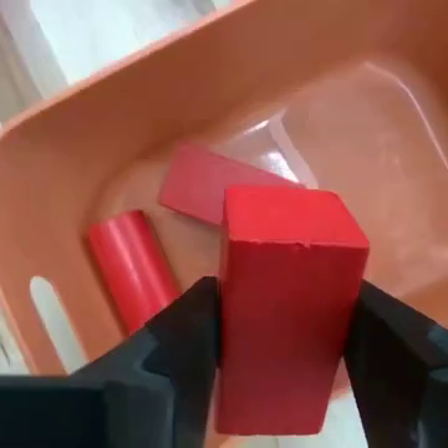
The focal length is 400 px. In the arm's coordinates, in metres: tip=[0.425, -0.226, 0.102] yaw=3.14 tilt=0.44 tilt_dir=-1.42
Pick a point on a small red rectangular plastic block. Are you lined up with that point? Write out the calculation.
Small red rectangular plastic block: pixel (296, 248)
Going straight down, the gripper lands at: (273, 295)
Gap right in the image ≈ 0.004 m
Gap up in the image ≈ 0.012 m
Image right, in the arm's axes = (cos(yaw), sin(yaw)) = (cos(3.14), sin(3.14)) = (-1.000, 0.002)
Image up, in the arm's axes = (-sin(yaw), cos(yaw)) = (-0.002, -1.000)
Move = gap right × image right + gap up × image up = 0.004 × (-1.000, 0.002) + 0.012 × (-0.002, -1.000) = (-0.004, -0.012) m
Target = tip + move = (0.425, -0.226) + (-0.004, -0.012) = (0.421, -0.238) m
Distance to move = √((-0.004)² + (-0.012)²) = 0.013 m
Lined up (within 0.02 m)? 0.013 < 0.02, so yes
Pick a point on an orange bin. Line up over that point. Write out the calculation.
Orange bin: pixel (360, 93)
Going straight down, the gripper lands at: (273, 295)
Gap right in the image ≈ 0.045 m
Gap up in the image ≈ 0.090 m
Image right, in the arm's axes = (cos(yaw), sin(yaw)) = (cos(3.14), sin(3.14)) = (-1.000, 0.002)
Image up, in the arm's axes = (-sin(yaw), cos(yaw)) = (-0.002, -1.000)
Move = gap right × image right + gap up × image up = 0.045 × (-1.000, 0.002) + 0.090 × (-0.002, -1.000) = (-0.045, -0.090) m
Target = tip + move = (0.425, -0.226) + (-0.045, -0.090) = (0.380, -0.316) m
Distance to move = √((-0.045)² + (-0.090)²) = 0.101 m
Already lined up (within 0.02 m)? 0.101 ≥ 0.02, so no
